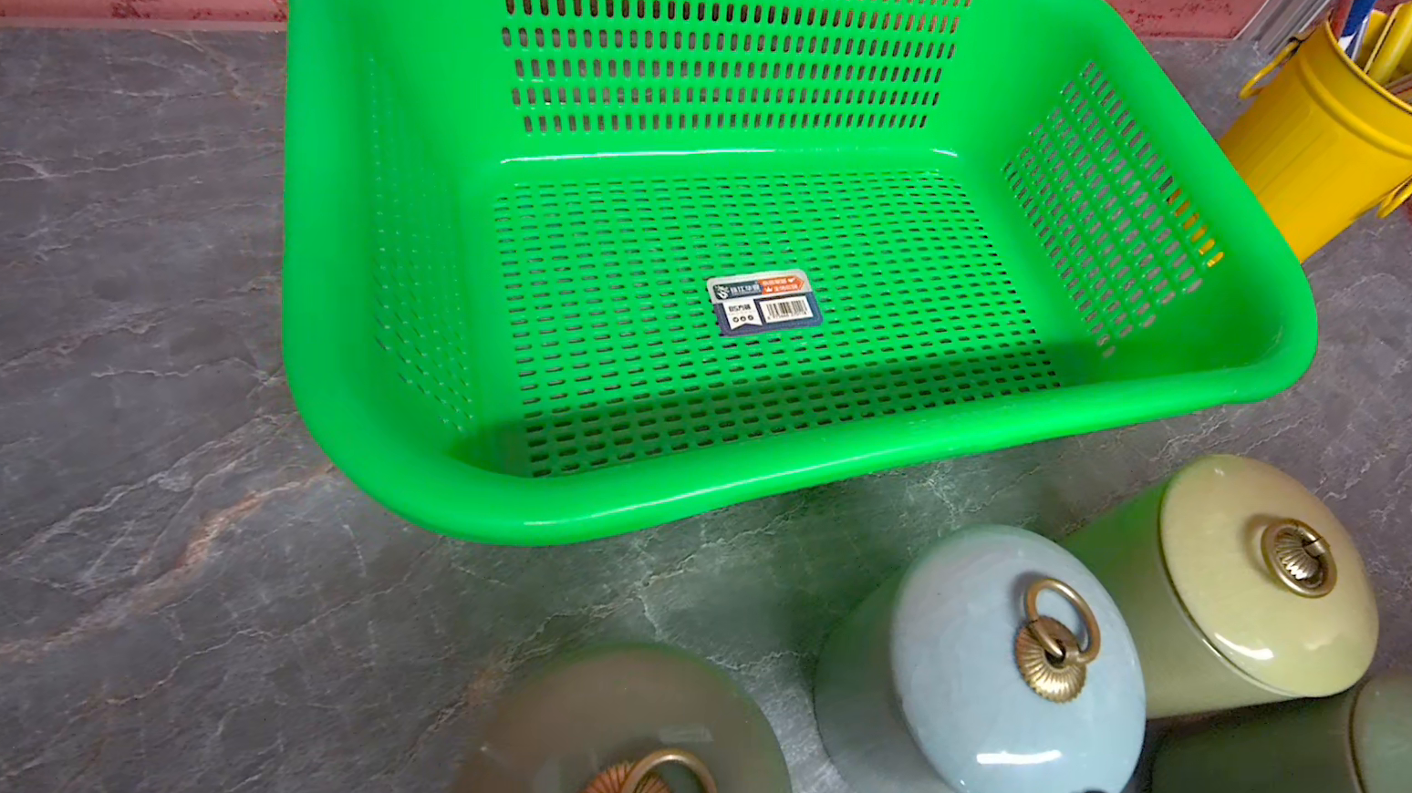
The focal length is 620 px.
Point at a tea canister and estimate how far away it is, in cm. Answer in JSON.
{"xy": [1225, 560], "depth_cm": 20.0}
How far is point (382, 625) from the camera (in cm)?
22.3
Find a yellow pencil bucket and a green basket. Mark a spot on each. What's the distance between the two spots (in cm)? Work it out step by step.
Yellow pencil bucket: at (1334, 149), depth ~ 33.9 cm
Green basket: at (586, 127), depth ~ 32.1 cm
Offset in the image plane ~ 40.8 cm
Depth offset = 33.9 - 32.1 = 1.8 cm
Total distance = sqrt(offset in the image plane**2 + depth offset**2) = sqrt(40.8**2 + 1.8**2) = 40.8 cm
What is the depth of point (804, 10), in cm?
31.0
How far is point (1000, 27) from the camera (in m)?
0.343
